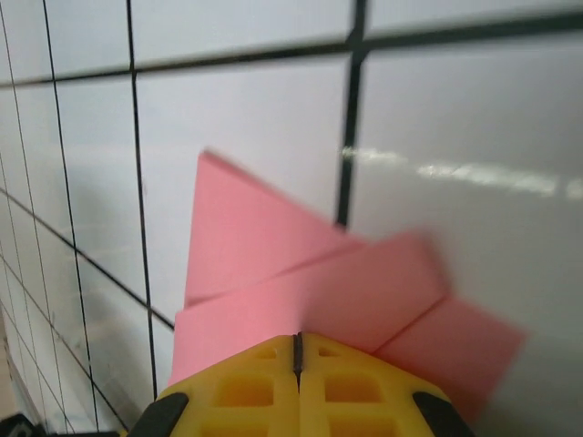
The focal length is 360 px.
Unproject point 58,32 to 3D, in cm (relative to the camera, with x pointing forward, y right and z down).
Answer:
(18.2, -11.9, -9.7)

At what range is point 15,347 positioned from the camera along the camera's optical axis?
515 millimetres

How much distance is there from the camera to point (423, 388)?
6.4cm

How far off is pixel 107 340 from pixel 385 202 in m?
0.20

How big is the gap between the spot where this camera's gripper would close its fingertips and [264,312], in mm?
17

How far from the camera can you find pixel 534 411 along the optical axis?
60 mm

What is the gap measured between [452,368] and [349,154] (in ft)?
0.15

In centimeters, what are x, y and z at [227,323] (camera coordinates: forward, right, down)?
(11.9, -2.1, 3.4)

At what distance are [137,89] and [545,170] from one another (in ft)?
0.44

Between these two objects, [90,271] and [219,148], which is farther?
[90,271]

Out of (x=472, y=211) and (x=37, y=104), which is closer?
(x=472, y=211)

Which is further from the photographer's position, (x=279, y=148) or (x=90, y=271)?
(x=90, y=271)

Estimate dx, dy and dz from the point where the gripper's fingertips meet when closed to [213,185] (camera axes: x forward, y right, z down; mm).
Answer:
(17, -26, -46)

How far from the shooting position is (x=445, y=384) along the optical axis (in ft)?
0.23

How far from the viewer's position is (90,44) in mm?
157

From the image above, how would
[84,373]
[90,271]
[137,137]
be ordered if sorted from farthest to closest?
[84,373], [90,271], [137,137]

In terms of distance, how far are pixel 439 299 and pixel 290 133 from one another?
50mm

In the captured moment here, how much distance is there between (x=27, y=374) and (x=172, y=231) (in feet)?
1.64

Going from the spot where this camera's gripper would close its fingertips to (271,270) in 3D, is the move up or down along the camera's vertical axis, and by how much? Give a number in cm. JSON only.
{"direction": "up", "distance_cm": 2.1}

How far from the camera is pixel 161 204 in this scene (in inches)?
5.39

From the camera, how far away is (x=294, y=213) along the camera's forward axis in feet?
0.29

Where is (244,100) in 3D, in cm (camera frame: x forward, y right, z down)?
(9.6, -1.2, -3.2)

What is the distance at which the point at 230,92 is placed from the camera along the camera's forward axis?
0.10m

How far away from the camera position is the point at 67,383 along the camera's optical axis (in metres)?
0.31

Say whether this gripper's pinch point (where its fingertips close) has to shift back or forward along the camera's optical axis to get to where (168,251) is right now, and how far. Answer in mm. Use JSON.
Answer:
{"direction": "forward", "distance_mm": 47}

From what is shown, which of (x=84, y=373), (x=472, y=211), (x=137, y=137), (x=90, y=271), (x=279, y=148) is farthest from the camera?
(x=84, y=373)
